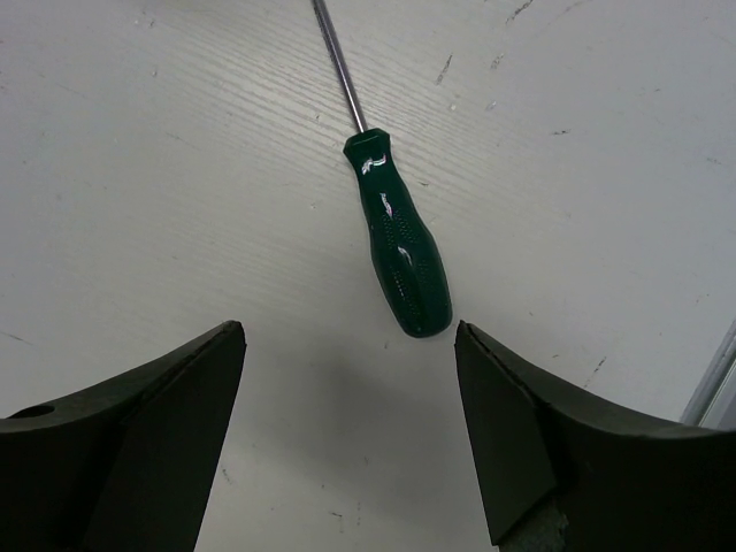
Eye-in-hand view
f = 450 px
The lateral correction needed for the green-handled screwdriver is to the right.
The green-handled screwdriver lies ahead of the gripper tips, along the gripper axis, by 53 millimeters.
